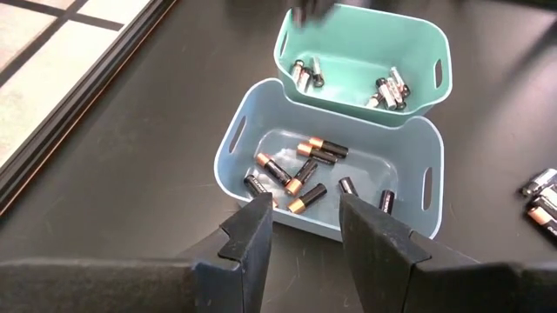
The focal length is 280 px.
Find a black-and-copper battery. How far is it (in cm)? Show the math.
Location: (279, 174)
Opposite edges: (257, 154), (288, 182)
Size in the image = sqrt((288 - 257)**2 + (182 - 154)**2) = 42 px
Real size ~ 5.0 cm
Depth = focal length * real size / size in the image = 280 * 5.0 / 42 = 33.3 cm
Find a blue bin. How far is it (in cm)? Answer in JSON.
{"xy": [393, 155], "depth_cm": 32.9}
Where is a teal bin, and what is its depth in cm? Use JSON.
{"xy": [366, 40], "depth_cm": 40.8}
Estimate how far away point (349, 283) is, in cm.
28.0
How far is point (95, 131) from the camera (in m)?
0.352
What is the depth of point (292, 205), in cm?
30.0
